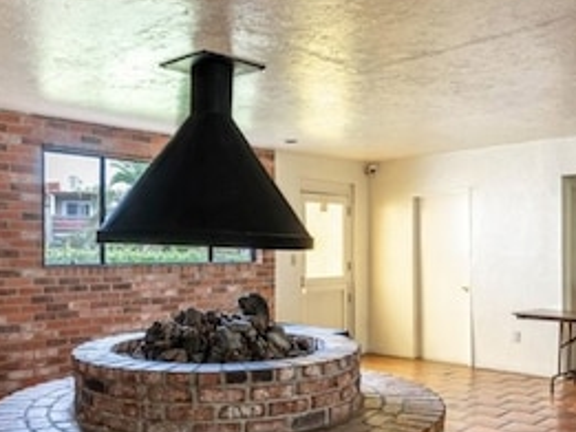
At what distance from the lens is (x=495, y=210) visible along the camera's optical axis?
6.18 meters

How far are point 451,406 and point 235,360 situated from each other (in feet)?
8.15

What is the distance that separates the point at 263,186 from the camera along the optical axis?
3.31 m

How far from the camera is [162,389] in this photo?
2.57 metres

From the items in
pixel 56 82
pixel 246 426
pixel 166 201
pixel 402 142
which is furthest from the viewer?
pixel 402 142

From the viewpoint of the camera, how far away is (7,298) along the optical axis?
428cm

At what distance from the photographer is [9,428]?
261 cm

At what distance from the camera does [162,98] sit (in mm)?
4017

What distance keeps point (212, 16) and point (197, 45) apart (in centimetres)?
40

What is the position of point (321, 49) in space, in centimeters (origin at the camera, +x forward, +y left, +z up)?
(307, -16, 81)

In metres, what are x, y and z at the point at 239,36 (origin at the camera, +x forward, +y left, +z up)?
(2.88, 0.23, 0.83)

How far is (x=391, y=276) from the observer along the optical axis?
7.04 metres

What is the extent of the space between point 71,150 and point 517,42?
10.8ft

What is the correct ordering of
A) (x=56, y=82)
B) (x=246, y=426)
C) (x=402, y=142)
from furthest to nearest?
(x=402, y=142) > (x=56, y=82) > (x=246, y=426)

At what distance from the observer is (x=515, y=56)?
3.23 metres

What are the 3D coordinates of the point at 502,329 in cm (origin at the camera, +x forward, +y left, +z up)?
(612, -217, -117)

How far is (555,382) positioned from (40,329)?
442 centimetres

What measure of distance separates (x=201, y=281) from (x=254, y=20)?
3.24 metres

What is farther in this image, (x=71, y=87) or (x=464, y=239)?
(x=464, y=239)

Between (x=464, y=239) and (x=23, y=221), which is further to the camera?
(x=464, y=239)

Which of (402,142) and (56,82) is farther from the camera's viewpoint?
(402,142)

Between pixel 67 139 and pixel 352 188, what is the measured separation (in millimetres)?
3435

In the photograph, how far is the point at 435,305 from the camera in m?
6.71
